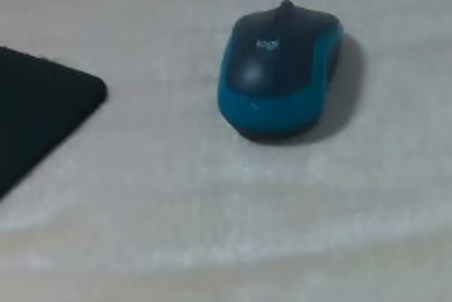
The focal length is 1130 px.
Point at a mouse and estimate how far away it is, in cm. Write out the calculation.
Location: (276, 68)
Opposite edges: (224, 55), (328, 87)
Apparent span = √((328 − 224)² + (87 − 55)²) = 109 px
Actual span ≈ 5.3 cm
Depth = focal length × actual span ÷ apparent span = 1130 × 5.3 ÷ 109 = 54.9 cm
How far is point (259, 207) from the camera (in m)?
0.533
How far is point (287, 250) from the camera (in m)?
0.512
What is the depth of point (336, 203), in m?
0.531
